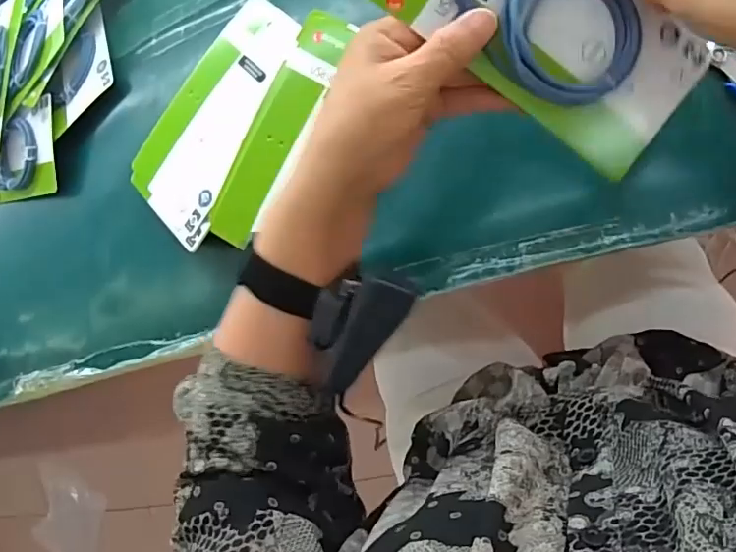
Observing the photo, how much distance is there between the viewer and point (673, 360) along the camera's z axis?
1.416 ft

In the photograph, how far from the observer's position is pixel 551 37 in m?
0.29

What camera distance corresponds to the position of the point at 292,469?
0.35 m

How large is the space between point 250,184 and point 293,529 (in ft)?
0.83

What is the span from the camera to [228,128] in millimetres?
459

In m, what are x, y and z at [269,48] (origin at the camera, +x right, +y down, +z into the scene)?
(-0.083, -0.176, 0.447)

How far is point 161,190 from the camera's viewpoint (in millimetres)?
483

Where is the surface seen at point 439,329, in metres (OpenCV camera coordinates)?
(0.075, 0.056, 0.629)

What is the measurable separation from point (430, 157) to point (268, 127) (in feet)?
0.42

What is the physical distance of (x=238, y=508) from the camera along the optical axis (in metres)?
0.32

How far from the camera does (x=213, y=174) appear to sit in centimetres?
46.6

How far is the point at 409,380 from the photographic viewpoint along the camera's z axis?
2.066 ft

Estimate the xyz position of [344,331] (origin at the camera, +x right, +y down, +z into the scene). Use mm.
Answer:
(-12, 29, 319)

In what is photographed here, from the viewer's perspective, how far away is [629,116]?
1.013 ft
